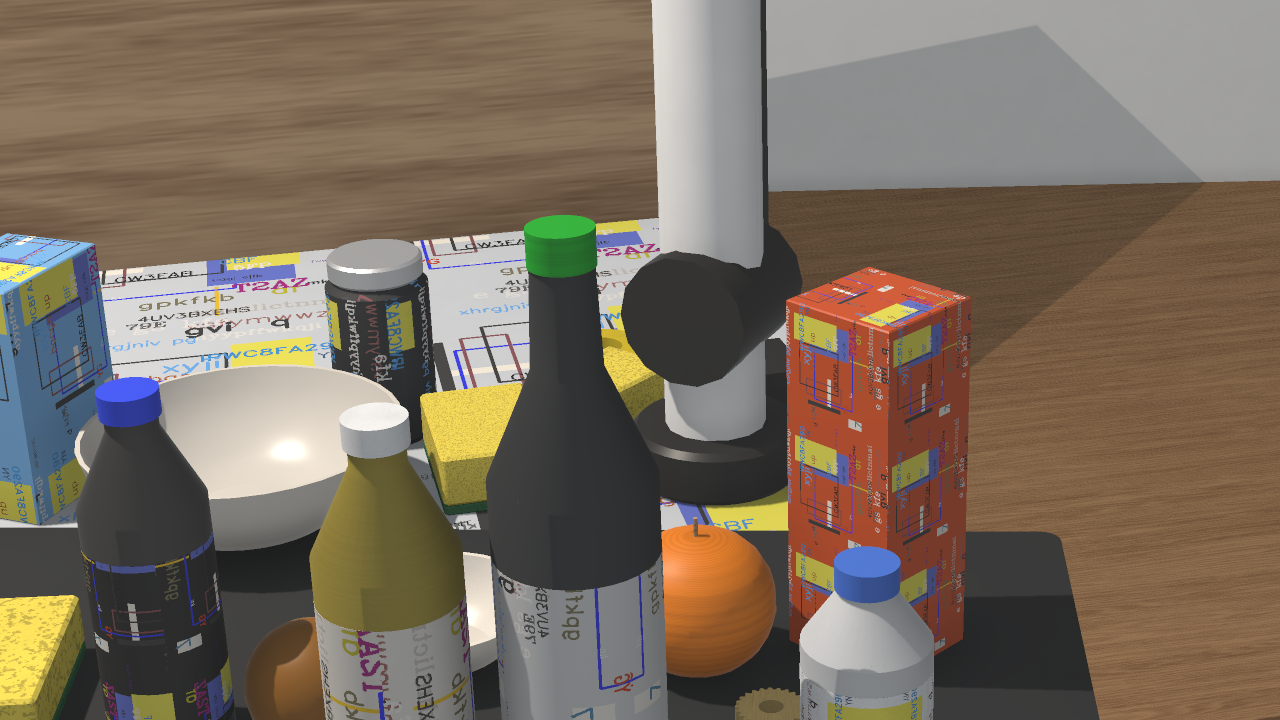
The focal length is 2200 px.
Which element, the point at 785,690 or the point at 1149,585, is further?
the point at 1149,585

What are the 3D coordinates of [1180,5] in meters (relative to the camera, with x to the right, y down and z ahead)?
(1.130, -0.741, 4.593)

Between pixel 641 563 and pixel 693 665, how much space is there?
19.4cm

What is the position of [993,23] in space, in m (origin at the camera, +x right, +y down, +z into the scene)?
(0.744, -0.708, 4.623)

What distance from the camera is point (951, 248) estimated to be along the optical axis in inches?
173.68

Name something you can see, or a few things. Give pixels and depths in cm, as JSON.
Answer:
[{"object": "box", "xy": [879, 440], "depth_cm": 109.3}, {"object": "jar", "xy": [382, 319], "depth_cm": 139.5}]

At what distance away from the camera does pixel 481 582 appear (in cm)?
121.8

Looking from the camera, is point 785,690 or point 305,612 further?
point 305,612

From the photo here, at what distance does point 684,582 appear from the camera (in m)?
1.118

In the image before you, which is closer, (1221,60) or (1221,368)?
(1221,368)

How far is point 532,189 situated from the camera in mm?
1814

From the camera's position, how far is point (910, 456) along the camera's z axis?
1.105 m

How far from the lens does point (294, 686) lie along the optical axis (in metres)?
1.067

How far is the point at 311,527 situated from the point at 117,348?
0.396 metres

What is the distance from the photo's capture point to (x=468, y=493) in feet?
4.395

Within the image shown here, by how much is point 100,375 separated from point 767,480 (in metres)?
0.427

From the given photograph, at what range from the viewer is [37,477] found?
4.400 ft

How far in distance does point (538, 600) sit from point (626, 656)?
0.048m
